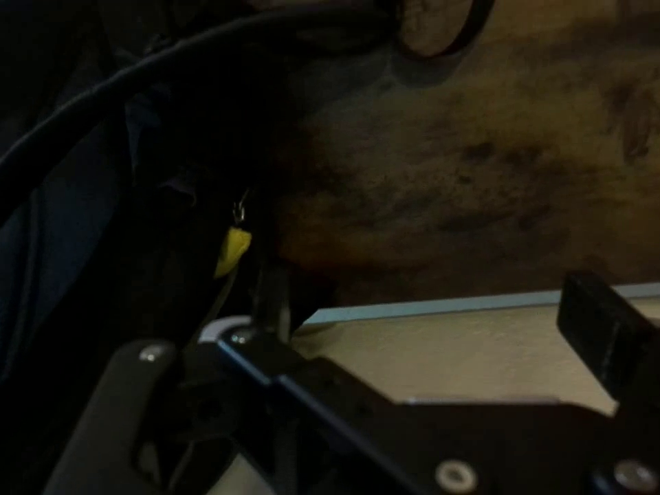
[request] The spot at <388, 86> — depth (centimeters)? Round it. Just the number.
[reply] 38
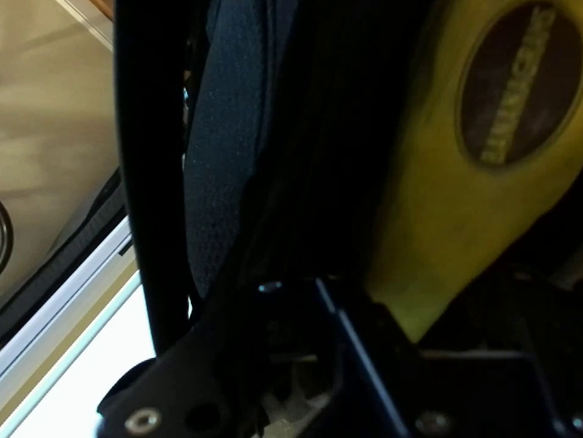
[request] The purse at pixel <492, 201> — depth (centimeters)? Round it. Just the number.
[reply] 12
